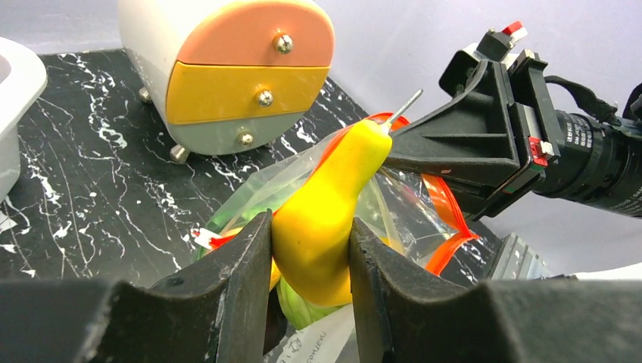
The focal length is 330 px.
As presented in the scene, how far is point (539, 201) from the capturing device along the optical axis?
0.681m

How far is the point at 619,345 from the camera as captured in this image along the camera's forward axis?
0.098ft

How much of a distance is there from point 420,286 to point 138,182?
0.421 meters

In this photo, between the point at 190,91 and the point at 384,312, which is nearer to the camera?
the point at 384,312

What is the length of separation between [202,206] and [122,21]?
253mm

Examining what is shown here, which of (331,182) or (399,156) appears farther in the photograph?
(399,156)

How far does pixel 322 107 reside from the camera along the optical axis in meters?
0.723

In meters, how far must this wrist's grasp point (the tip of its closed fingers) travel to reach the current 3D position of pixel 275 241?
0.024

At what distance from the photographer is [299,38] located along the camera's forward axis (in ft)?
1.264

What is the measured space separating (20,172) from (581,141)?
0.518 m

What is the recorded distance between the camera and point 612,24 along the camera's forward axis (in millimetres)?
516

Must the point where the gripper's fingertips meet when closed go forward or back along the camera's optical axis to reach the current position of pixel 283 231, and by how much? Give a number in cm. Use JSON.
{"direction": "back", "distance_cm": 2.4}

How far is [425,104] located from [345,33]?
27.0 cm

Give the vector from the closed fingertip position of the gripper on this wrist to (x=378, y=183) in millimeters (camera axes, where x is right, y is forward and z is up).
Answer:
(40, 45, 19)

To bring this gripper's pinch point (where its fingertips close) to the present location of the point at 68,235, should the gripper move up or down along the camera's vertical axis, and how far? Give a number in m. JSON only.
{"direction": "down", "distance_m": 0.035}

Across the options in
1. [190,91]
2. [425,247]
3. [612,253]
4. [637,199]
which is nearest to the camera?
[425,247]

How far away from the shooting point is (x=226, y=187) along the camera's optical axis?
1.547 ft

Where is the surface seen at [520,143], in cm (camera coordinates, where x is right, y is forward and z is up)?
(11.7, 18.4, 2.3)

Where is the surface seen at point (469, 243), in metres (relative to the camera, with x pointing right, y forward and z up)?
(0.308, 0.649, -0.118)

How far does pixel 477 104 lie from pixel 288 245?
0.540ft

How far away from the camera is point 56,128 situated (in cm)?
40.9

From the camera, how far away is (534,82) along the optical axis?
20.7cm

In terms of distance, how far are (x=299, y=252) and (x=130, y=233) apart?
322 mm

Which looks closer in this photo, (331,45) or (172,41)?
(172,41)

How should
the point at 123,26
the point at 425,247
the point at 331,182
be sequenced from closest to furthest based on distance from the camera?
the point at 331,182 → the point at 425,247 → the point at 123,26

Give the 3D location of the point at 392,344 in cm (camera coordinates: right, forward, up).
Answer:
(1.5, 6.2, -3.0)

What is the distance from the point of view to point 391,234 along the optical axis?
184 millimetres
